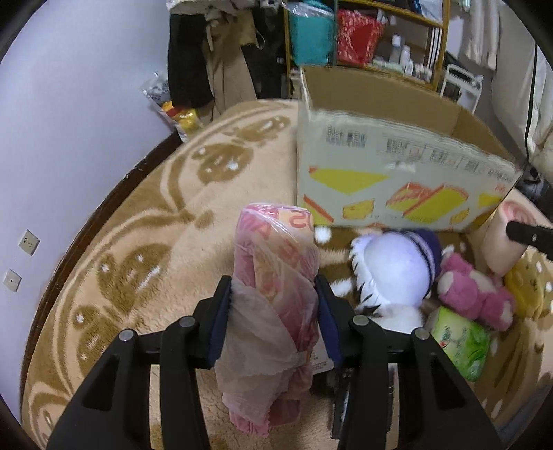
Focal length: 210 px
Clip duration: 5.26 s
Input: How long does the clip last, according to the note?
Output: 5.26 s
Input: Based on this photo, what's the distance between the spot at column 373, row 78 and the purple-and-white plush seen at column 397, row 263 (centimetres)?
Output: 21.2
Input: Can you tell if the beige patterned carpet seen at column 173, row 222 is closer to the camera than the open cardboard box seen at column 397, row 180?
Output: no
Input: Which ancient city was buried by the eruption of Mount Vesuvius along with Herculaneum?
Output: Pompeii was buried along with Herculaneum in 79 AD.
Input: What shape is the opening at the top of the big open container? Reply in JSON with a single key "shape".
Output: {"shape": "rectangular"}
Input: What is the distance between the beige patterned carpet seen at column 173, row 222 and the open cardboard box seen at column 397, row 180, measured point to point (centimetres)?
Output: 23.3
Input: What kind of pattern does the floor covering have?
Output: It has a mottled pattern of swirling, blotchy shapes in beige and brown.
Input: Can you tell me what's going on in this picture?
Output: A black two-fingered gripper is at a pink, pale-bottomed item above a patterned floor covering, with an open box and a pile of colourful objects nearby.
